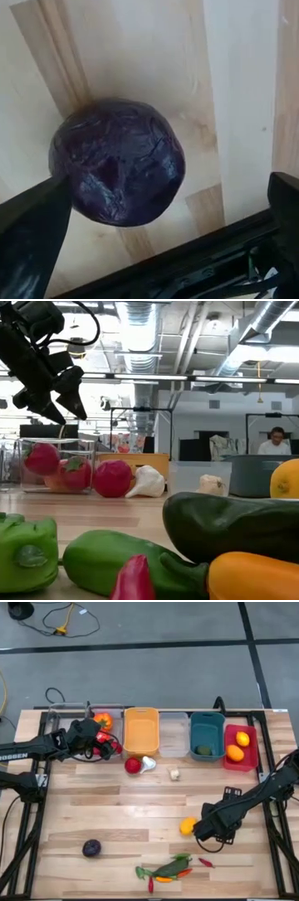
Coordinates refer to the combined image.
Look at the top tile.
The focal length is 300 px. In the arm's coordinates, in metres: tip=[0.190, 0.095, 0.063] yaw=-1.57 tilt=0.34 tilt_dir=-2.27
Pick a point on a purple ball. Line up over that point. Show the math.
Purple ball: pixel (117, 160)
Going straight down, the gripper lands at: (153, 147)
Error right in the picture: about -0.017 m
Error up in the picture: about -0.003 m
Picture right, in the arm's axes = (cos(yaw), sin(yaw)) = (cos(-1.57), sin(-1.57)) = (0.001, -1.000)
Picture up, in the arm's axes = (-sin(yaw), cos(yaw)) = (1.000, 0.001)
Move = error right * picture right + error up * picture up = -0.017 * (0.001, -1.000) + (-0.003) * (1.000, 0.001) = (-0.003, 0.017) m
Target = tip + move = (0.190, 0.095) + (-0.003, 0.017) = (0.187, 0.112) m
Length of the move = sqrt((-0.003)^2 + 0.017^2) = 0.017 m
Already lined up (within 0.02 m)? 0.017 < 0.02, so yes
